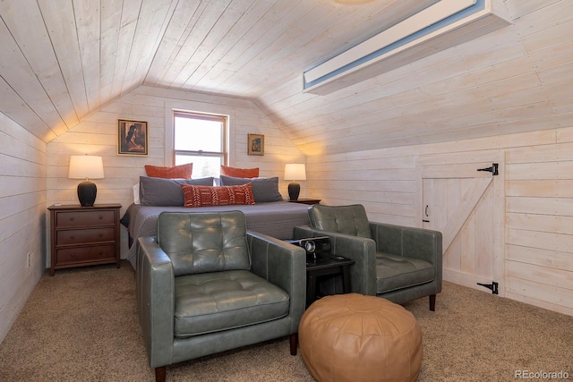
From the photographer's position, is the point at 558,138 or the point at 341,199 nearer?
the point at 558,138

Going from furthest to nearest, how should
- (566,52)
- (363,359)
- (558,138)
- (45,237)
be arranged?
(45,237)
(558,138)
(566,52)
(363,359)

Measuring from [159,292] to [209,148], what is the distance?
11.5 feet

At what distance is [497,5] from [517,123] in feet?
3.81

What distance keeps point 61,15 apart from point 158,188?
2.54 meters

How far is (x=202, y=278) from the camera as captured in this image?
206 centimetres

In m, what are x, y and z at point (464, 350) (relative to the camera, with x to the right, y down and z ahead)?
(1.08, 0.97, 2.01)

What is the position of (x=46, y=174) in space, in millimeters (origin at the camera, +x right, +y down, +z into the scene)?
(-2767, -196, 3805)

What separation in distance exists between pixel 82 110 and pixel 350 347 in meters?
3.44

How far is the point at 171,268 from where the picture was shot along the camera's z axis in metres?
1.61

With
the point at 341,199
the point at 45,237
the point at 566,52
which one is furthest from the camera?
the point at 341,199

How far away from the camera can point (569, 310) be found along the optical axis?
2523 millimetres

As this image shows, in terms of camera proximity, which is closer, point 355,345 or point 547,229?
point 355,345

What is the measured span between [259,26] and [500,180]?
8.03 feet

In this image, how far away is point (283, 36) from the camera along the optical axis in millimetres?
2754

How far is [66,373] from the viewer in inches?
68.9

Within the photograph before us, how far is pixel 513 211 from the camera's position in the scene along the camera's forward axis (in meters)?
2.86

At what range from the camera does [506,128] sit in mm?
2842

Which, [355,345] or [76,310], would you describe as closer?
[355,345]

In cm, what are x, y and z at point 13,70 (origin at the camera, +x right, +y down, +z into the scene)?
(-131, -58, 159)

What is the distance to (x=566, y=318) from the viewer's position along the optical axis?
97.8 inches

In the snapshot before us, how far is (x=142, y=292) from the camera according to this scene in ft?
6.10

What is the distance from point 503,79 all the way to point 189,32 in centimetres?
246
